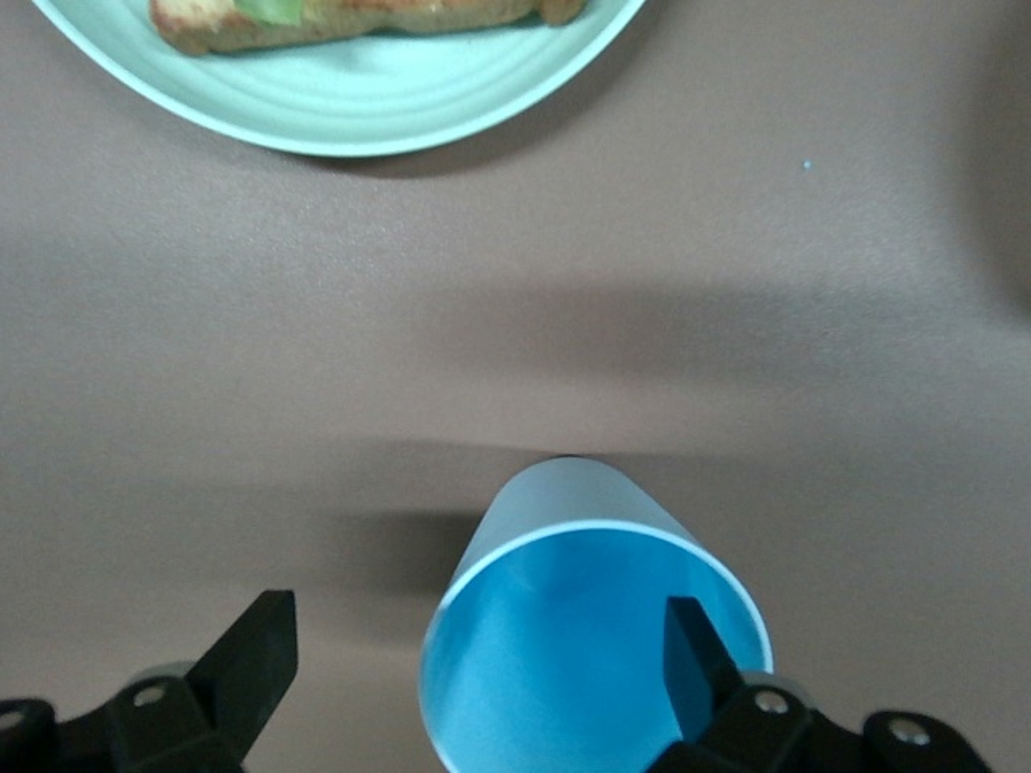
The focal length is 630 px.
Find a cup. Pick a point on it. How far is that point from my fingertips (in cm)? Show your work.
Where the fingertips would meet: at (481, 629), depth ≈ 16.4 cm
Cup: at (542, 648), depth ≈ 19.8 cm
Forward = object depth − fingertip depth = 19.8 − 16.4 = 3.4 cm
Right of the fingertips ≈ 1.7 cm
Down from the fingertips ≈ 1.9 cm
Total distance = √(forward² + right² + down²) = √(3.4² + 1.7² + 1.9²) = 4.2 cm
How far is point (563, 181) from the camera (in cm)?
19.4
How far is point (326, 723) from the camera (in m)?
0.23
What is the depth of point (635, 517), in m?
0.14
